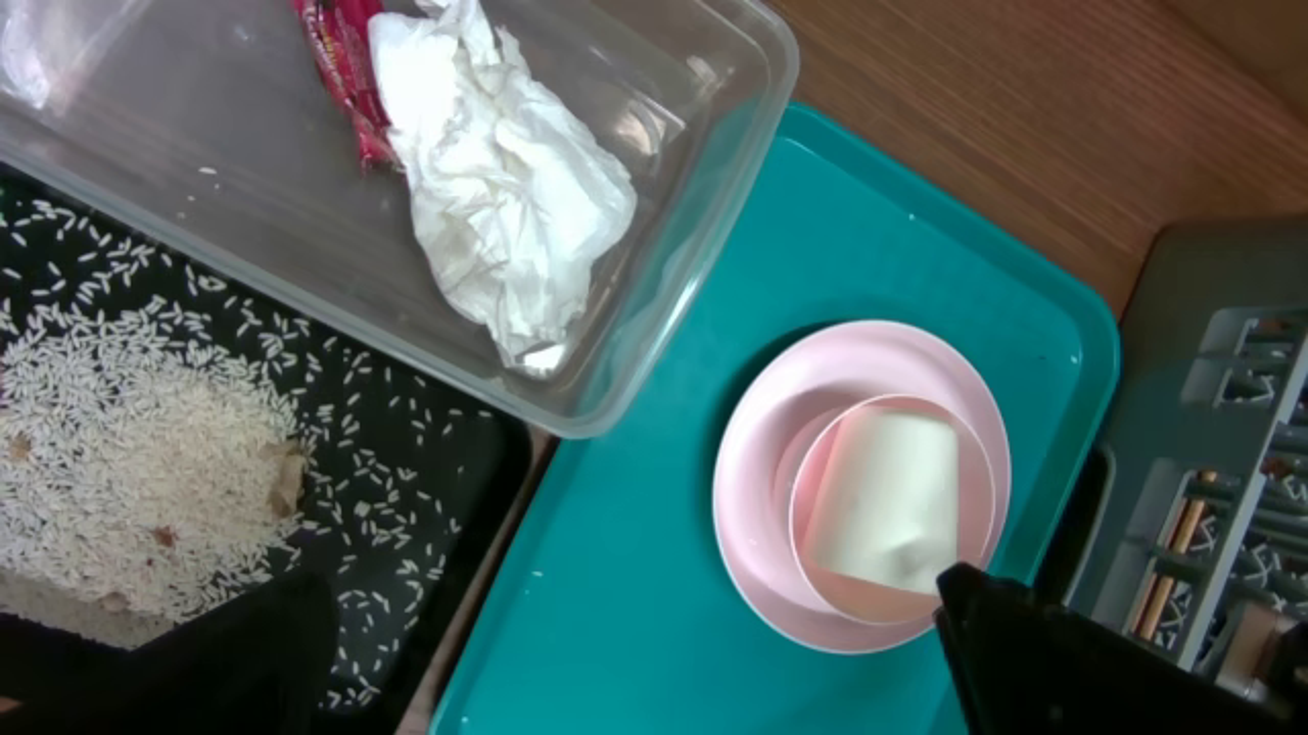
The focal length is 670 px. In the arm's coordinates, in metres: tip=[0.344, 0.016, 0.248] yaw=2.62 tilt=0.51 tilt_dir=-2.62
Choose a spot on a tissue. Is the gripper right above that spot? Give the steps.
Tissue: at (524, 194)
Where the gripper would land: (521, 424)
Offset right in the image ≈ -0.002 m
Offset up in the image ≈ 0.107 m
Image right, in the arm's axes = (cos(yaw), sin(yaw)) = (cos(2.62), sin(2.62)) = (-0.867, 0.498)
Image up, in the arm's axes = (-sin(yaw), cos(yaw)) = (-0.498, -0.867)
Move = offset right * image right + offset up * image up = -0.002 * (-0.867, 0.498) + 0.107 * (-0.498, -0.867) = (-0.052, -0.094) m
New position = tip + move = (0.344, 0.016) + (-0.052, -0.094) = (0.292, -0.078) m
Distance to move = sqrt((-0.052)^2 + (-0.094)^2) = 0.107 m
Lined up (within 0.02 m)? 0.107 >= 0.02, so no
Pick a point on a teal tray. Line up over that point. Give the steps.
Teal tray: at (620, 646)
Where the gripper would land: (521, 424)
Offset right in the image ≈ 0.053 m
Offset up in the image ≈ -0.123 m
Image right, in the arm's axes = (cos(yaw), sin(yaw)) = (cos(2.62), sin(2.62)) = (-0.867, 0.498)
Image up, in the arm's axes = (-sin(yaw), cos(yaw)) = (-0.498, -0.867)
Move = offset right * image right + offset up * image up = 0.053 * (-0.867, 0.498) + (-0.123) * (-0.498, -0.867) = (0.015, 0.133) m
New position = tip + move = (0.344, 0.016) + (0.015, 0.133) = (0.359, 0.149) m
Distance to move = sqrt(0.015^2 + 0.133^2) = 0.134 m
Lined up before moving (within 0.02 m)? 0.134 >= 0.02, so no
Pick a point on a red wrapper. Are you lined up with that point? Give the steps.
Red wrapper: at (348, 84)
Where the gripper would land: (521, 424)
Offset right in the image ≈ -0.075 m
Offset up in the image ≈ 0.148 m
Image right, in the arm's axes = (cos(yaw), sin(yaw)) = (cos(2.62), sin(2.62)) = (-0.867, 0.498)
Image up, in the arm's axes = (-sin(yaw), cos(yaw)) = (-0.498, -0.867)
Move = offset right * image right + offset up * image up = -0.075 * (-0.867, 0.498) + 0.148 * (-0.498, -0.867) = (-0.009, -0.166) m
New position = tip + move = (0.344, 0.016) + (-0.009, -0.166) = (0.335, -0.150) m
Distance to move = sqrt((-0.009)^2 + (-0.166)^2) = 0.166 m
Lined up (within 0.02 m)? 0.166 >= 0.02, so no
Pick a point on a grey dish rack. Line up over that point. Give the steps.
Grey dish rack: at (1196, 550)
Where the gripper would land: (521, 424)
Offset right in the image ≈ 0.346 m
Offset up in the image ≈ -0.066 m
Image right, in the arm's axes = (cos(yaw), sin(yaw)) = (cos(2.62), sin(2.62)) = (-0.867, 0.498)
Image up, in the arm's axes = (-sin(yaw), cos(yaw)) = (-0.498, -0.867)
Move = offset right * image right + offset up * image up = 0.346 * (-0.867, 0.498) + (-0.066) * (-0.498, -0.867) = (-0.267, 0.230) m
New position = tip + move = (0.344, 0.016) + (-0.267, 0.230) = (0.077, 0.246) m
Distance to move = sqrt((-0.267)^2 + 0.230^2) = 0.352 m
Lined up before moving (within 0.02 m)? 0.352 >= 0.02, so no
